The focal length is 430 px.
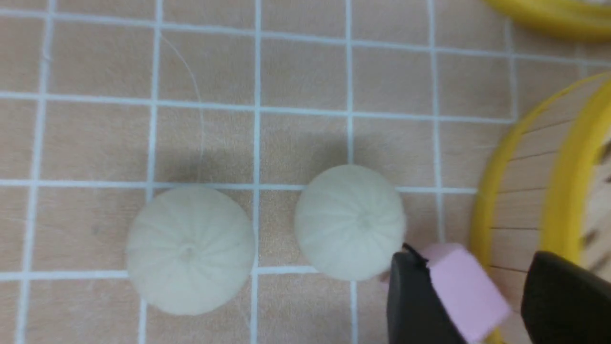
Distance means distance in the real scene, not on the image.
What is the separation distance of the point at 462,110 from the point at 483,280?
95 mm

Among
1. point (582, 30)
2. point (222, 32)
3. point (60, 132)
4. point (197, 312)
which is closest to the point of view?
point (197, 312)

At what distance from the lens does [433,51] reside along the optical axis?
0.237m

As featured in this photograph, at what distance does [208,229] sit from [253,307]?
2.14 inches

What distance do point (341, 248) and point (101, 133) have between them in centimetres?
11.9

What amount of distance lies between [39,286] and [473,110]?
0.743 ft

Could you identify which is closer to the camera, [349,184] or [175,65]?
[349,184]

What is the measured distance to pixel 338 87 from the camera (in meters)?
0.222

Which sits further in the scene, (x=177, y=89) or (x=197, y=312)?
(x=177, y=89)

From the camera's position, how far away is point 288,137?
21.4cm

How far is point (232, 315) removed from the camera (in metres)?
0.197

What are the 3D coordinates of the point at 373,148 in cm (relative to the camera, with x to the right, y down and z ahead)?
(3.4, -1.5, 22.2)

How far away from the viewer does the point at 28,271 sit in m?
0.183

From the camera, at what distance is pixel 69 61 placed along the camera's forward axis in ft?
0.648

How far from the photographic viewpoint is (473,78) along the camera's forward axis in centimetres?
24.0

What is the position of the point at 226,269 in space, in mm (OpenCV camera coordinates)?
(-31, 36, 167)

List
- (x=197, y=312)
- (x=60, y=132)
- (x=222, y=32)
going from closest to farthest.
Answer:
(x=197, y=312), (x=60, y=132), (x=222, y=32)

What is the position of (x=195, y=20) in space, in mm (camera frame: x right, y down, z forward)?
(-55, -77, 212)

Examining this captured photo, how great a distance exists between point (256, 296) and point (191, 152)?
74mm

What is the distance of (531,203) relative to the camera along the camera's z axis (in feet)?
0.616

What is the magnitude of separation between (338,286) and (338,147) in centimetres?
6.9

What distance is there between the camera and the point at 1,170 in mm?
186

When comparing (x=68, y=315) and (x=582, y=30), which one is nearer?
(x=68, y=315)
